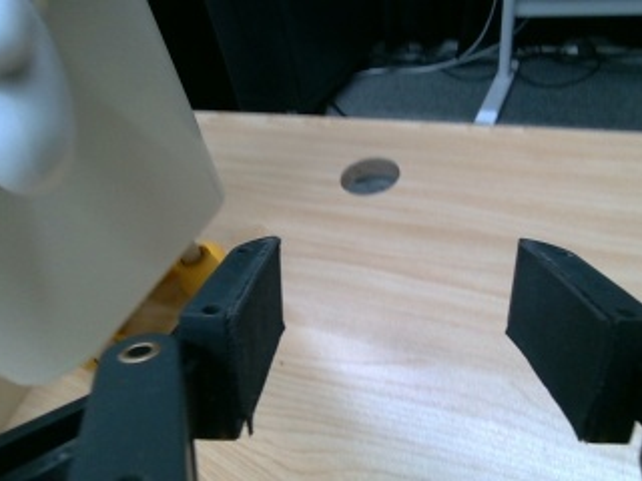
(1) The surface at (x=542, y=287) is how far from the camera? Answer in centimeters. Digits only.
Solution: 8.4
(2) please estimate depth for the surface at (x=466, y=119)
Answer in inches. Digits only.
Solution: 59.6
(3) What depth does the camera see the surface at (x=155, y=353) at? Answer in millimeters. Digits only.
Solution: 67
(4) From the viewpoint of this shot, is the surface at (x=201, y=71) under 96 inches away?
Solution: Yes.
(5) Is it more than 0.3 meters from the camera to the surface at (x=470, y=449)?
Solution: No.
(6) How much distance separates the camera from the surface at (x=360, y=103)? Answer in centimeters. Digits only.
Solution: 175.9
